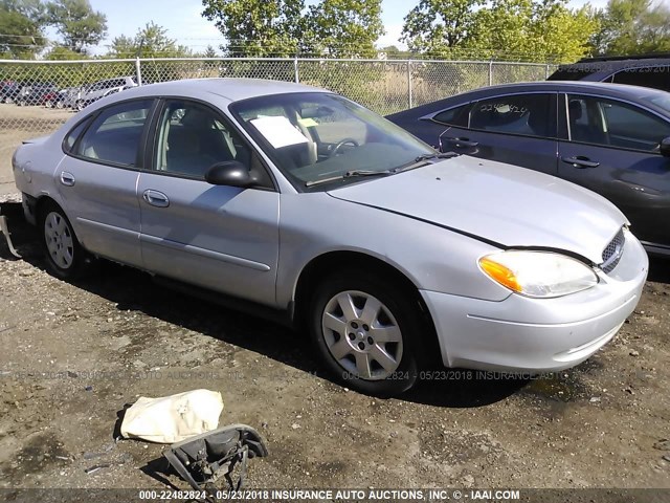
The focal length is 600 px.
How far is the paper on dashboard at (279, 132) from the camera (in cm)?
360.9
